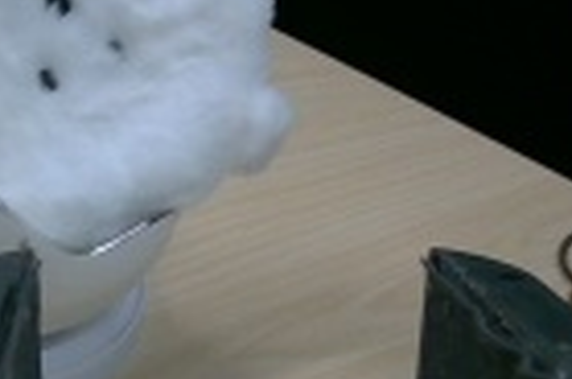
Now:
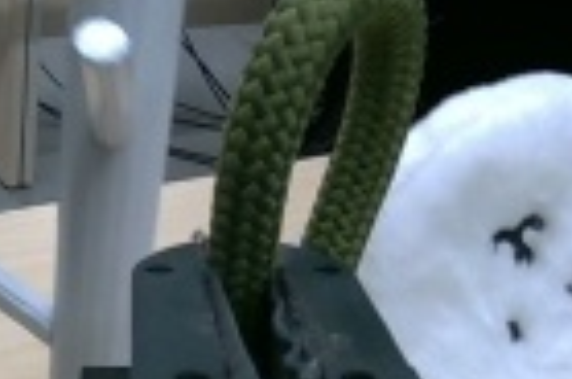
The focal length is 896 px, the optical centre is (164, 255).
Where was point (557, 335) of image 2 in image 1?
[95, 88]
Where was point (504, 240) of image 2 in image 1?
out of view
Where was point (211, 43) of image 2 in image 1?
out of view
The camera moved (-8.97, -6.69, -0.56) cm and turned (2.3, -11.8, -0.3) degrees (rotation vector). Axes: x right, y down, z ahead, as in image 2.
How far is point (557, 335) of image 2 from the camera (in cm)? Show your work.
In image 1: (95, 88)
Lens distortion: small
With the camera's turn undone = (95, 88) rotated by (-2.3, 11.8, 0.3) degrees = (281, 124)
Shift in x = 281 - 557 = -276 px
Pixels from centre = 281 - 164 = 117 px
Depth = (focal length * move right - pixels from centre * move ahead) / shift = (896 * (-8.97) - 117 * (-0.56)) / (-276) = (-8037.12 - (-65.52)) / (-276) = -7971.6 / (-276) = 28.9 cm
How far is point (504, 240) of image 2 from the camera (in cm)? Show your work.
In image 1: out of view, so can't triangulate
Depth by eye: about 28.1 cm
